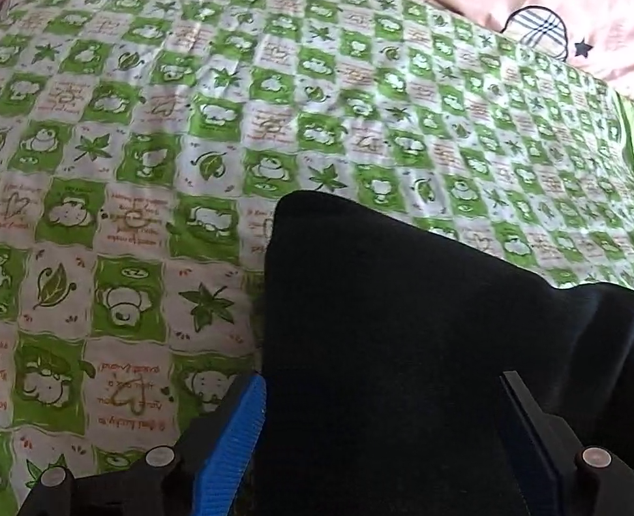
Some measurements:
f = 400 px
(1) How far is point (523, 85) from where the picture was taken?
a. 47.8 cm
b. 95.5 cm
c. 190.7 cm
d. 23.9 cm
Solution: a.
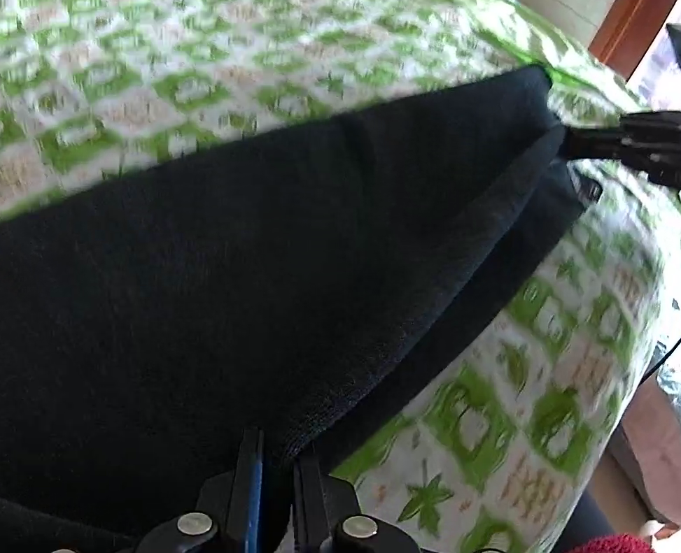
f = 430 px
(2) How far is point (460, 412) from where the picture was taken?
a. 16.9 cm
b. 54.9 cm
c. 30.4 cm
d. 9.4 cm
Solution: a.
